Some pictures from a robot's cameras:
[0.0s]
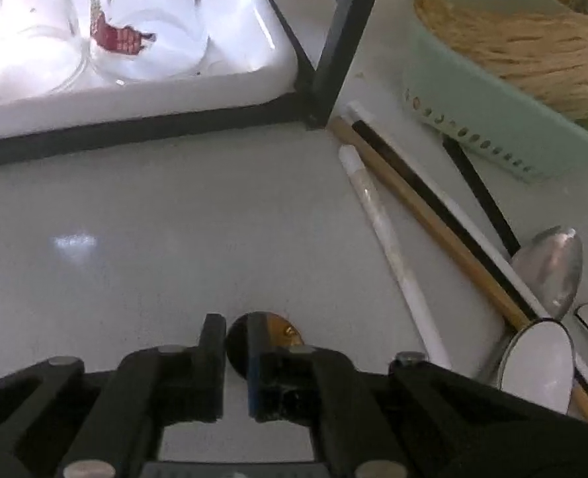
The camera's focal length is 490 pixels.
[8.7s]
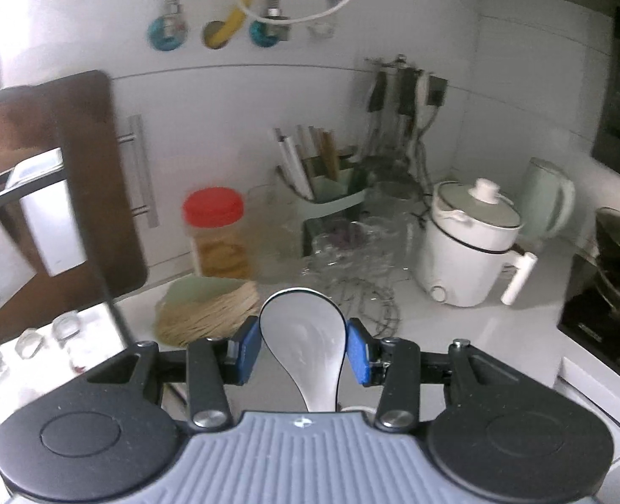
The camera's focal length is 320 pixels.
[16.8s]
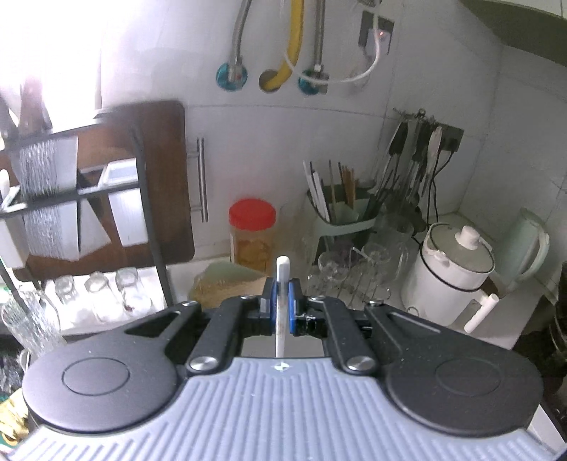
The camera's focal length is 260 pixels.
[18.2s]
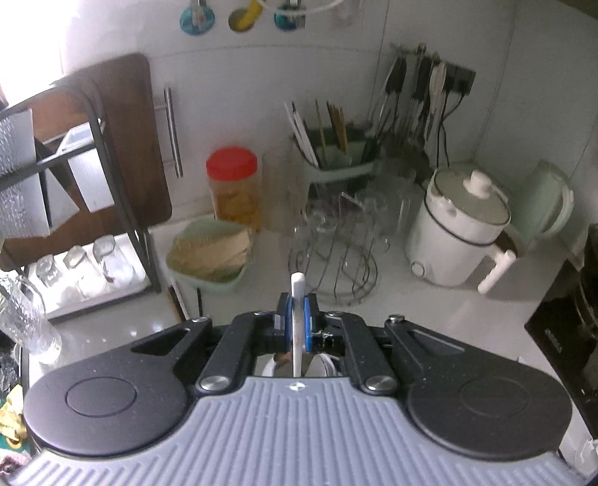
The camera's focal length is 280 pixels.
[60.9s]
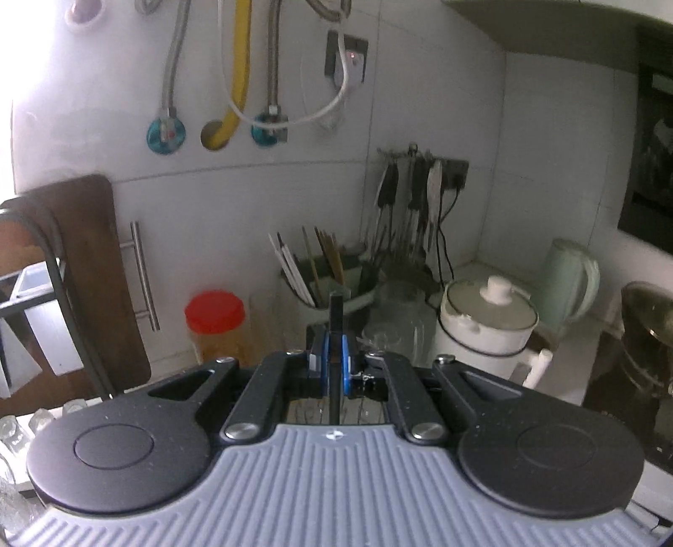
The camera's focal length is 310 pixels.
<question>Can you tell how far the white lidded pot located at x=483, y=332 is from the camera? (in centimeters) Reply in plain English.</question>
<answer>It's 42.4 cm away.</answer>
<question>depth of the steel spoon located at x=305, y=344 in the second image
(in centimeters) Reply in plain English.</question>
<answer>Its depth is about 15.2 cm.</answer>
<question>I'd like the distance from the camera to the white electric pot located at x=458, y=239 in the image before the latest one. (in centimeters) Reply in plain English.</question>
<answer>The camera is 42.9 cm from the white electric pot located at x=458, y=239 in the image before the latest one.</answer>
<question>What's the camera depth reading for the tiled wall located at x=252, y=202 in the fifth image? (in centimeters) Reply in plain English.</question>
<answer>Approximately 49.0 cm.</answer>
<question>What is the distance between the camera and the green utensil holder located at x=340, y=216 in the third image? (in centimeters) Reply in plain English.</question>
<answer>Close to 59.4 cm.</answer>
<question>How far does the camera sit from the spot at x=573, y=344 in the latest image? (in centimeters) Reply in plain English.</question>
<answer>Somewhere near 65.9 cm.</answer>
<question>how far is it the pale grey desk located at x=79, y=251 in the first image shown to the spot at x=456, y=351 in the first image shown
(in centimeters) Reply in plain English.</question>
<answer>About 16.0 cm, straight-line.</answer>
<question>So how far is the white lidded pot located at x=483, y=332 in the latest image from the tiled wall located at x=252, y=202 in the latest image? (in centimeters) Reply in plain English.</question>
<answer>Straight line: 41.0 cm.</answer>
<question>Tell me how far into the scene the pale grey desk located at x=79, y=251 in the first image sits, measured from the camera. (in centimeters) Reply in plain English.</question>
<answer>Estimated at 18.2 cm.</answer>
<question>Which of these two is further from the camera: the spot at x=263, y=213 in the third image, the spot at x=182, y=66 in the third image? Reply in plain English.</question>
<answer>The spot at x=263, y=213 in the third image is deeper.</answer>
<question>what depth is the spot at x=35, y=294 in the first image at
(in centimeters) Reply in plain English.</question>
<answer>I'd estimate 17.0 cm.</answer>
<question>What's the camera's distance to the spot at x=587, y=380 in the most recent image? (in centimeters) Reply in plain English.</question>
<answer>Roughly 52.6 cm from the viewpoint.</answer>
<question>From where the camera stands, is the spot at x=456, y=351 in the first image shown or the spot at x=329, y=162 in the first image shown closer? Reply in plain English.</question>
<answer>The spot at x=456, y=351 in the first image shown, by the look of it.</answer>
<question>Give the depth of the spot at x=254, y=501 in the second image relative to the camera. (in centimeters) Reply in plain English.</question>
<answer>I'd say 4.0 cm.</answer>
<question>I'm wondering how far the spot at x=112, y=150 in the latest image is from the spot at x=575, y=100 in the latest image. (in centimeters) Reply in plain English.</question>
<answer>roughly 117.7 cm</answer>
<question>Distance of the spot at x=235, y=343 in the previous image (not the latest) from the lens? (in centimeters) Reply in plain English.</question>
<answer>7.8 cm or so.</answer>
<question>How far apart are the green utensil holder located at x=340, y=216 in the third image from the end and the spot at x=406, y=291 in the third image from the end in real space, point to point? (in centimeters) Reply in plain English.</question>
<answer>Looks like 23.4 cm.</answer>
